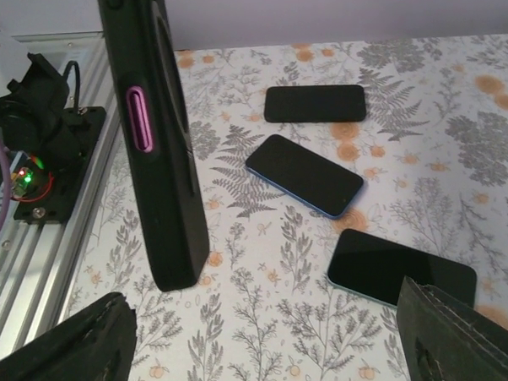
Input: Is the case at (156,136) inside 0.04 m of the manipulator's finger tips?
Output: nope
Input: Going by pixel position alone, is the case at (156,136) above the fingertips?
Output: yep
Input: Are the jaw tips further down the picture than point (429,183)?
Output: yep
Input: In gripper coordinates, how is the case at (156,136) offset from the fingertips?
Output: left by 0.033 m, up by 0.039 m, forward by 0.024 m
